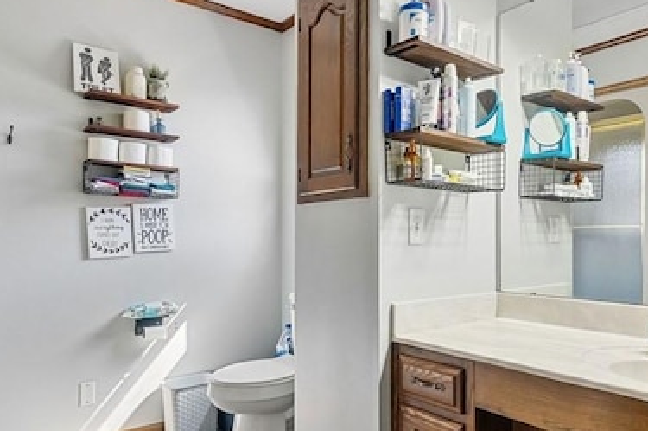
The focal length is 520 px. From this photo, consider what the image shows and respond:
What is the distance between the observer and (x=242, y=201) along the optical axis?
3382 mm

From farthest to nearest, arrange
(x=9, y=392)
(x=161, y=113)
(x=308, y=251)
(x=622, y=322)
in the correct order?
(x=161, y=113)
(x=9, y=392)
(x=308, y=251)
(x=622, y=322)

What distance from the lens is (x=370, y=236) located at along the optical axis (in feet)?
5.88

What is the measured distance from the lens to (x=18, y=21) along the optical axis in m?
2.70

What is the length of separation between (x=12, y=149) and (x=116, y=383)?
1322 mm

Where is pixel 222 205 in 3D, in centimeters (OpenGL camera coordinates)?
(-63, 6, -329)

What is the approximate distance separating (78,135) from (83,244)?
0.57 meters

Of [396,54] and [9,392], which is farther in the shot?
[9,392]

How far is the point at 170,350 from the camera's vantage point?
3.05 metres

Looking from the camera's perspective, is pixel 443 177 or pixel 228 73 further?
pixel 228 73

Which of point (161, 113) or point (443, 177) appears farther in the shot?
point (161, 113)

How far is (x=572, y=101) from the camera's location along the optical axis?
195 centimetres

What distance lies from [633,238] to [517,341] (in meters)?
0.57

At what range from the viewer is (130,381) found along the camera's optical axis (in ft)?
9.57

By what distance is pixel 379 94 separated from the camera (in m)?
1.79

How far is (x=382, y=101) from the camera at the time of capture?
70.2 inches

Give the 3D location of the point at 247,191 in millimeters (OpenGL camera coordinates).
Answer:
(-486, 150, -3408)

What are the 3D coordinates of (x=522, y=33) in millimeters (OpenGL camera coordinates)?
(809, 731, -2099)

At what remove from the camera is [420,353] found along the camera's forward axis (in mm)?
1677

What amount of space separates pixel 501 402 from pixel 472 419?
13cm

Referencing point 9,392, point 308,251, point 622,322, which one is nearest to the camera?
point 622,322

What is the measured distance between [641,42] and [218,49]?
238 cm

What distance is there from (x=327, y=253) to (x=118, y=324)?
1517 mm
